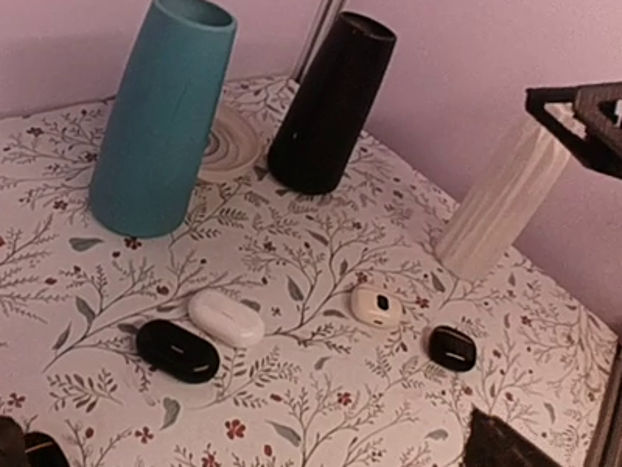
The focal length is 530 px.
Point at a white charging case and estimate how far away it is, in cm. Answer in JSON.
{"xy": [220, 315], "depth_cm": 42.0}
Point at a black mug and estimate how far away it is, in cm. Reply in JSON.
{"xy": [316, 139], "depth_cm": 60.1}
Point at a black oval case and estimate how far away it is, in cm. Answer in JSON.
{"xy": [178, 352], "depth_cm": 37.7}
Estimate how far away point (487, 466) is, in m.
0.081
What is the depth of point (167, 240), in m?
0.504
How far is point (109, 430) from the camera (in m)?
0.332
